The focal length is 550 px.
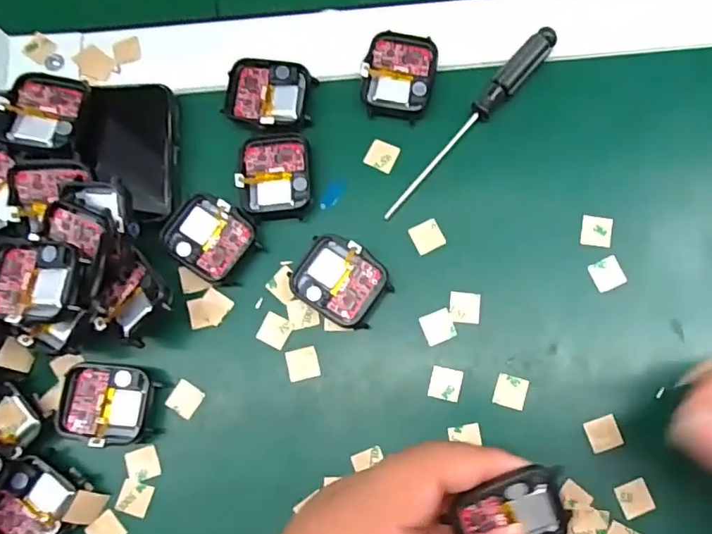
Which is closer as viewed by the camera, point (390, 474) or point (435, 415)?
point (390, 474)

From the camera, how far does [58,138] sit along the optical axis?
309 mm

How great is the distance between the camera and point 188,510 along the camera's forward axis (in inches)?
10.91

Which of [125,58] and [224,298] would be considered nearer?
[224,298]

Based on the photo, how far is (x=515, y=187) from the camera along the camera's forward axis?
28.4 cm

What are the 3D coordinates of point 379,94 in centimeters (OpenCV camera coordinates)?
(1.5, -9.2, 30.2)

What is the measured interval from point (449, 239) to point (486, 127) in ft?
0.210

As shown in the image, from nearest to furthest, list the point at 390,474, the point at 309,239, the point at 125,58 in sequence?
the point at 390,474 → the point at 309,239 → the point at 125,58

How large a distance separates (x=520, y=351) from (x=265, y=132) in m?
0.178

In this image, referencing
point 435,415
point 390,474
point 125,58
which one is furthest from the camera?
point 125,58

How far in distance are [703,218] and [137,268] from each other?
28.8 centimetres

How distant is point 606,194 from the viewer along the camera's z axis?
275mm

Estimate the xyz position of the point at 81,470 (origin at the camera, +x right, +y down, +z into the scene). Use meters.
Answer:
(-0.134, 0.102, 0.288)

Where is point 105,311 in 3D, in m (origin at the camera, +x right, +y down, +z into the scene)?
(-0.119, 0.023, 0.286)

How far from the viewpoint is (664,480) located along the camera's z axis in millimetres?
235

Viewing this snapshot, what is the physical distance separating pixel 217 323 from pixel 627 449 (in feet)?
0.706

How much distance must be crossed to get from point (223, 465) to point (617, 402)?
19.8 centimetres

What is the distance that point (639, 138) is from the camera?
0.912 ft

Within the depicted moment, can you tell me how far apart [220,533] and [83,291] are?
0.131 metres

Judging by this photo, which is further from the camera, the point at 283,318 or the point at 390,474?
the point at 283,318

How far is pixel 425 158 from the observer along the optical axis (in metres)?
0.296

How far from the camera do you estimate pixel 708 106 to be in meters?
0.279

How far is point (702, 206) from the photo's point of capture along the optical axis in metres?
0.265
